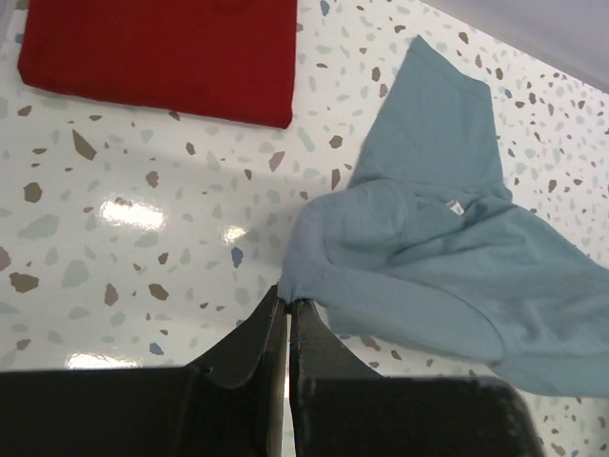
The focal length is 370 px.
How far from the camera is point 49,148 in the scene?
0.35m

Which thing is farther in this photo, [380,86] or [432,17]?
[432,17]

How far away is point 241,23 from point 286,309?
1.241 ft

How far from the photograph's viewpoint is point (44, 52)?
1.092 ft

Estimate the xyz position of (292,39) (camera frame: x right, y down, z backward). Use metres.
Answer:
(-0.020, -0.217, -0.417)

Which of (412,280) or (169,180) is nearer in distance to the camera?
(169,180)

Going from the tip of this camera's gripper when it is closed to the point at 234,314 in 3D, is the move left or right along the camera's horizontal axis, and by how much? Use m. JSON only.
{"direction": "left", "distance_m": 0.072}

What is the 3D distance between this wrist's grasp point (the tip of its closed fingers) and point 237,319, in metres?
0.26

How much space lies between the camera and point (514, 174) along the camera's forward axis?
544 mm

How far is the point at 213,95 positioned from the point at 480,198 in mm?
359

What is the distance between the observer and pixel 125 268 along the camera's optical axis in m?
0.36

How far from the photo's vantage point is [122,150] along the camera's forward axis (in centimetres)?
36.7

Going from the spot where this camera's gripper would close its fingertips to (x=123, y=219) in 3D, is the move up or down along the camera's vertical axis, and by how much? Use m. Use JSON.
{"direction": "up", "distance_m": 0.036}

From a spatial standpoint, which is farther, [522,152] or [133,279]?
[522,152]

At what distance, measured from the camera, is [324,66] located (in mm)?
453

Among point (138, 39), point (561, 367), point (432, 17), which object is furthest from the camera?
point (432, 17)

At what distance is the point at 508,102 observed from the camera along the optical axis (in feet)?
1.81

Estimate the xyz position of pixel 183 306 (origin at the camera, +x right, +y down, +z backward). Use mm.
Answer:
(-129, 75, -374)

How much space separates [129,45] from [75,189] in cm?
15.0

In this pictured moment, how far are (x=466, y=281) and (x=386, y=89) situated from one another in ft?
0.85

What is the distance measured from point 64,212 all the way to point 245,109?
204mm

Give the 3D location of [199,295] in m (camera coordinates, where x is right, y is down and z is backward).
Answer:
(-0.114, 0.066, -0.380)

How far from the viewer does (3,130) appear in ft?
1.10

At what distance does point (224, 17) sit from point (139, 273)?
279 millimetres

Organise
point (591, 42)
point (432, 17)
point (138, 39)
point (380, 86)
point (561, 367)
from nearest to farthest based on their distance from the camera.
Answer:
point (138, 39), point (561, 367), point (380, 86), point (432, 17), point (591, 42)

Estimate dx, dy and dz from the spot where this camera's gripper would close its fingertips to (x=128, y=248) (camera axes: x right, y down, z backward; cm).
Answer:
(-17.0, -0.8, -21.3)

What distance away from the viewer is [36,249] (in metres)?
0.34
